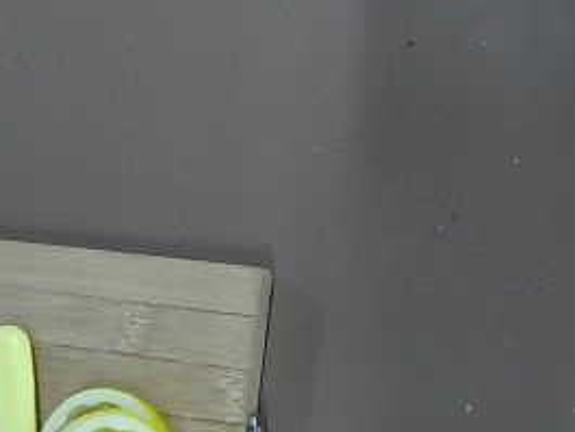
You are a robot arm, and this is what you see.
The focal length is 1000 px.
3D distance between point (415, 111) and point (181, 272) ... 11.9 cm
d(point (517, 7), point (50, 231)) ... 22.8 cm
point (50, 231) depth (from camera) ... 46.7 cm
depth of point (519, 313) ... 39.8 cm
depth at point (517, 7) ... 41.5 cm
camera depth of point (181, 272) ... 42.8 cm
